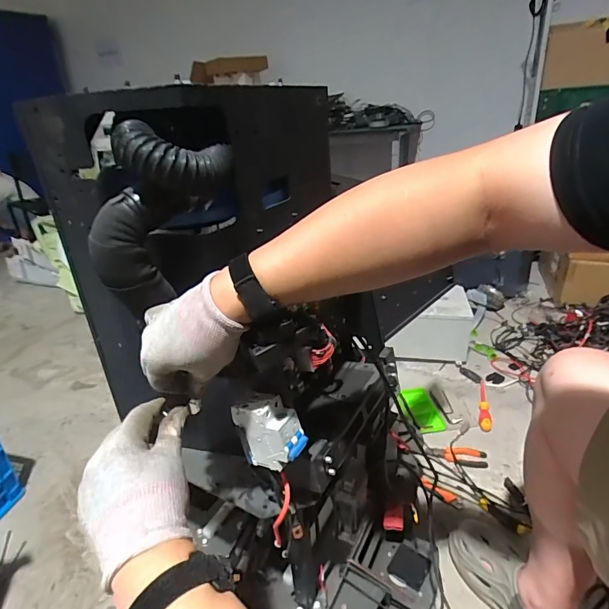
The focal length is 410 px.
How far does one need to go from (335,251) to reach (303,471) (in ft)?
1.009

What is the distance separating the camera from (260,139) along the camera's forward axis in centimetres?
51.5

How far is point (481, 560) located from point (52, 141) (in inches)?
38.26

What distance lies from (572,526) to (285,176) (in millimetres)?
653

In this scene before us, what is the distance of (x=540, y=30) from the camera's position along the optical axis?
2107 mm

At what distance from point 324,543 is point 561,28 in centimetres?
228.4

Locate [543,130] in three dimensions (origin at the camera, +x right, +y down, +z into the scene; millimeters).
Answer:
(188, -137, 319)

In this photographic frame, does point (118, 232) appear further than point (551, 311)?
No

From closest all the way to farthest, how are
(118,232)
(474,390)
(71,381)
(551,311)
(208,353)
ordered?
(208,353)
(118,232)
(474,390)
(71,381)
(551,311)

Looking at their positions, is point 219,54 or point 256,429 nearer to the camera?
point 256,429

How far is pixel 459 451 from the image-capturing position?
1.105 meters

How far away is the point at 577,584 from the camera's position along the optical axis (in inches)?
23.33

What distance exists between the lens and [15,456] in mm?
1207

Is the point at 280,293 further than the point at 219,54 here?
No

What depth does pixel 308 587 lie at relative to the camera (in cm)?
66.6

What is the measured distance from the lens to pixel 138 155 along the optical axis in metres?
0.383

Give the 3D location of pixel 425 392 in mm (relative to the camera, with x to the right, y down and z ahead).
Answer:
(391, 284, 1317)

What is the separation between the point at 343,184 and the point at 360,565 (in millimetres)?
1713

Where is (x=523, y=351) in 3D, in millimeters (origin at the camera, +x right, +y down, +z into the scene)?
(809, 174, 1504)

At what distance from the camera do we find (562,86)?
196.5 cm

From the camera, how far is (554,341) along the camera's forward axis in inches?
58.17

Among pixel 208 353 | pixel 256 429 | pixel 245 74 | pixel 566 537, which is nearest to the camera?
pixel 208 353

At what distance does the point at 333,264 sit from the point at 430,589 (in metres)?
0.692
